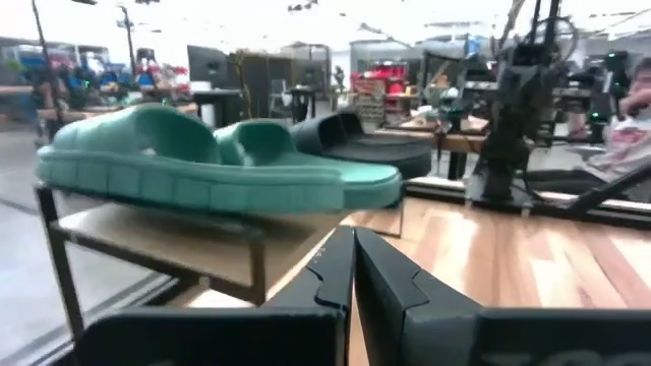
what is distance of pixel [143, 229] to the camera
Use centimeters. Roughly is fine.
24 centimeters
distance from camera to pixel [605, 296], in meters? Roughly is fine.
0.42 meters
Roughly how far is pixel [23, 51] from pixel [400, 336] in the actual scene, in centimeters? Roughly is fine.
499 centimeters
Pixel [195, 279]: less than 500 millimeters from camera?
yes
